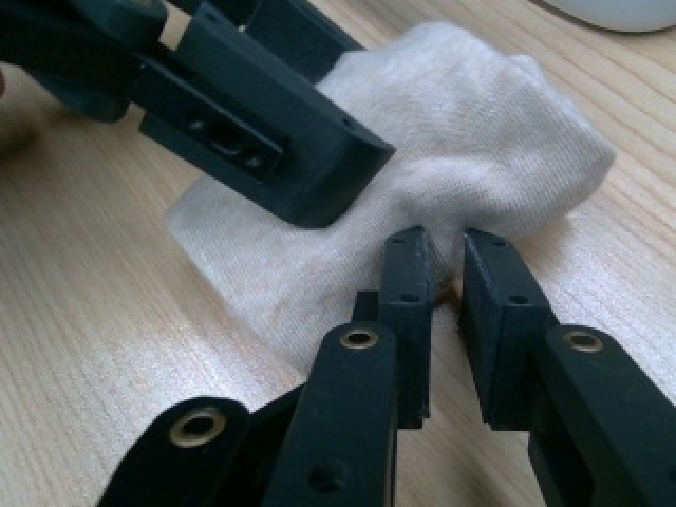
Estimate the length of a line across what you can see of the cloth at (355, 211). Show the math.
Physical size ≈ 7.8 cm
Edge pixels: (230, 309), (539, 69)
Size in the image = sqrt((539 - 230)^2 + (309 - 69)^2) = 391 px
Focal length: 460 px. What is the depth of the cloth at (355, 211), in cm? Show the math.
Distance from the camera = focal length * physical size / size in the image = 460 * 7.8 / 391 = 9.2 cm
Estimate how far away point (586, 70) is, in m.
0.14
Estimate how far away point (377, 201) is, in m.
0.09
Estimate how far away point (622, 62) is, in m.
0.14
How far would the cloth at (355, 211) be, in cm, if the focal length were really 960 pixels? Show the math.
Distance from the camera = focal length * physical size / size in the image = 960 * 7.8 / 391 = 19.2 cm
